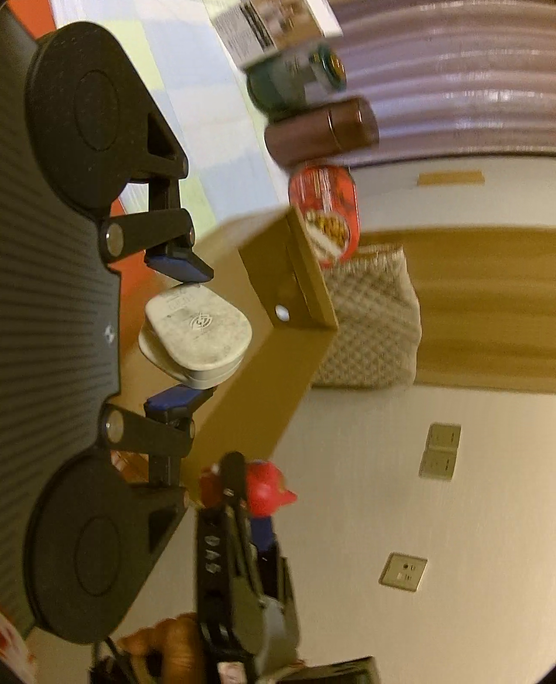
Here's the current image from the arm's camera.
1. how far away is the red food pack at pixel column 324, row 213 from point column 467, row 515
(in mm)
747 mm
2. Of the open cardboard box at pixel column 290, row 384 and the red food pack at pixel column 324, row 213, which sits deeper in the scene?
the red food pack
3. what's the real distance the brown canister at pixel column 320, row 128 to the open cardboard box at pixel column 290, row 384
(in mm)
437 mm
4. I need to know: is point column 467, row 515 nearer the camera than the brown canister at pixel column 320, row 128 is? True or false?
false
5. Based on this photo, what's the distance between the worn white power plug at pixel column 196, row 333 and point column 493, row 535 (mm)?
782 mm
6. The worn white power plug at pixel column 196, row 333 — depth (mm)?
134 mm
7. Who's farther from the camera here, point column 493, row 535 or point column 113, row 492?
point column 493, row 535
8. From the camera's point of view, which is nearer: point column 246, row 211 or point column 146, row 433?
point column 146, row 433
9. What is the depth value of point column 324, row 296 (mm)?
465 mm
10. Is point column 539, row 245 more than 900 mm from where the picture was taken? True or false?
false
